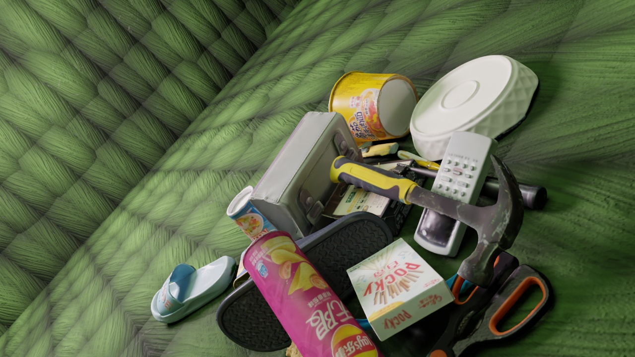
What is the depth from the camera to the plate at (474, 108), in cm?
70.0
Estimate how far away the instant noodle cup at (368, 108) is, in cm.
81.9
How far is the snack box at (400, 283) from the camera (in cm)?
51.4
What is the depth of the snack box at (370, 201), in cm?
69.1
